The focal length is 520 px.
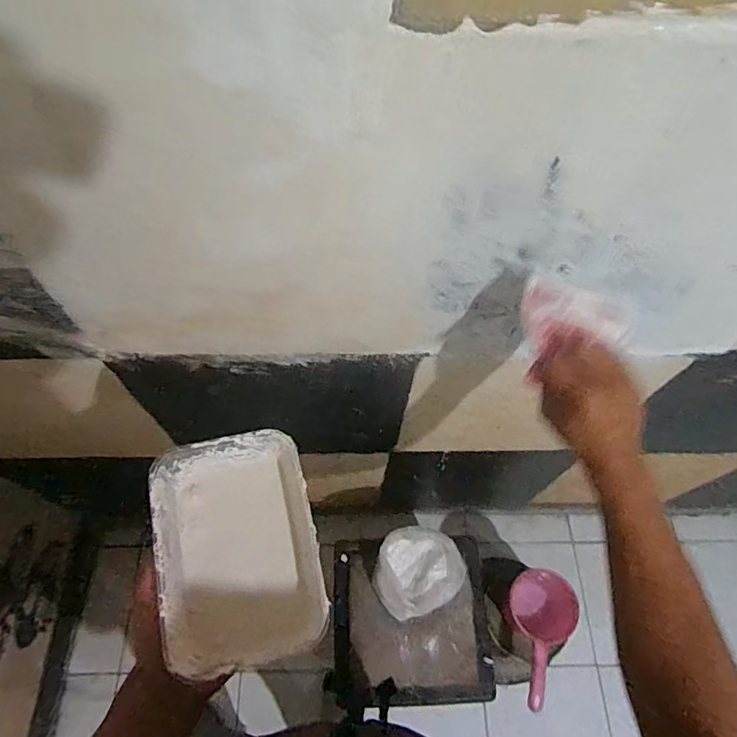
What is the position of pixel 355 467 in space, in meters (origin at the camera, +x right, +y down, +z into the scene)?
(-0.028, 0.211, 1.111)

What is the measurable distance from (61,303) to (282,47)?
0.38 meters

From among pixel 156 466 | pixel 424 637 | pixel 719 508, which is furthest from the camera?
pixel 719 508

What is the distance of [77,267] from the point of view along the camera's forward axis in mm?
517

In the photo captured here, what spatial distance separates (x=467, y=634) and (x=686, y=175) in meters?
0.84

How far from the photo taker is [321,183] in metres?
0.41

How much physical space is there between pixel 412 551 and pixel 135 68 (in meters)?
0.89

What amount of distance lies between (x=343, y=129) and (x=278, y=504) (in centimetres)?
30.5

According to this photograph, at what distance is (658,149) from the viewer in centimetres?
40.2

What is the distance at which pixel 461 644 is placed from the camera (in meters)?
0.94

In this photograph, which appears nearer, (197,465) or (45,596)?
(197,465)

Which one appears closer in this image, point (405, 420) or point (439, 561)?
point (405, 420)

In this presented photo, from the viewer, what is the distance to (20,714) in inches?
40.98

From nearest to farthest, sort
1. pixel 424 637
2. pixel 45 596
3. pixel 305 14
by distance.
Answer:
pixel 305 14
pixel 424 637
pixel 45 596

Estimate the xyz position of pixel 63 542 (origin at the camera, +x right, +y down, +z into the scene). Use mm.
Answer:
(-683, 390, 1162)

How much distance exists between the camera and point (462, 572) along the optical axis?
957 millimetres

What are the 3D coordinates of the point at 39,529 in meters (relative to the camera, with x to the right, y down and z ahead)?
(-0.690, 0.337, 1.086)

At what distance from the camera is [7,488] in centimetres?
97.5

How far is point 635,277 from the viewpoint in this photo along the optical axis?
53.9 centimetres

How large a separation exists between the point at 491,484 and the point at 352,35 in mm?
1270

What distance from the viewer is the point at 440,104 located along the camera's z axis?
36.1 centimetres

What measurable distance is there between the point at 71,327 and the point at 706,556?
172.1 cm

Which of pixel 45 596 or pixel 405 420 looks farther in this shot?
pixel 45 596
